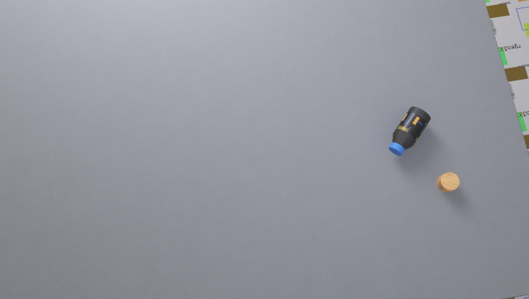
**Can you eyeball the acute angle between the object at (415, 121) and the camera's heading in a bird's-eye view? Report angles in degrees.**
37

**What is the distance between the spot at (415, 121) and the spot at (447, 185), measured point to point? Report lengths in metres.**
0.145

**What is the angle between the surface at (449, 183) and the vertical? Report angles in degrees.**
90

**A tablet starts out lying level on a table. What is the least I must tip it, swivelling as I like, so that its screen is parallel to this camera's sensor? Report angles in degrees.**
14

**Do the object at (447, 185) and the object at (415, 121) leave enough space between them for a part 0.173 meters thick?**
No

